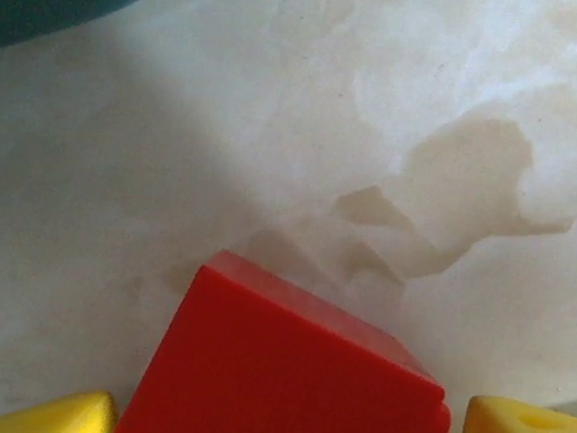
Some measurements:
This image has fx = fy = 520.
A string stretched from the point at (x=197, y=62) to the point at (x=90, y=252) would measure 4.2 centimeters.
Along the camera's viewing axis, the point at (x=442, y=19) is 10.2 centimeters out.
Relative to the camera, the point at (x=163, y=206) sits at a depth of 10.1 centimeters.
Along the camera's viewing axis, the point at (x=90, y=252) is 10.0 centimeters out.
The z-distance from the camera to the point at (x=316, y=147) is 10.1 centimeters.
